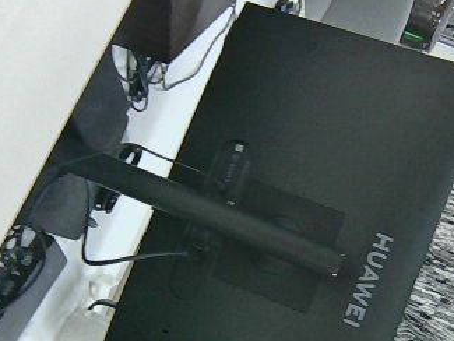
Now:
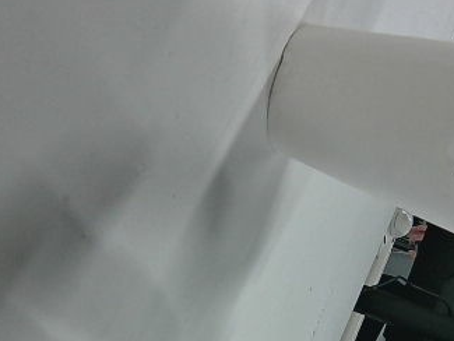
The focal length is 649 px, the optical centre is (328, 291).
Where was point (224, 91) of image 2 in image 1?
out of view
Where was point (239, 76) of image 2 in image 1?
out of view
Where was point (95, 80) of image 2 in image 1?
out of view
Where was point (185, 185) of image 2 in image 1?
out of view
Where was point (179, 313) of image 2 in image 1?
out of view
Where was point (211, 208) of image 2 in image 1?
out of view
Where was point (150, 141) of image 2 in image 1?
out of view
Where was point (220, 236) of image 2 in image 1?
out of view
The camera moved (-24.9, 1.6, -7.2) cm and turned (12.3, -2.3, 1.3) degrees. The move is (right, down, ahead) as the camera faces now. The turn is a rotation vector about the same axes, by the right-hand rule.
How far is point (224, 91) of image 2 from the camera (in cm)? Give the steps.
Same point in image 1: out of view, so can't triangulate
Depth ≈ 21.7 cm
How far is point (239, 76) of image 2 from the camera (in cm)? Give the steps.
Same point in image 1: out of view, so can't triangulate
Depth ≈ 22.4 cm
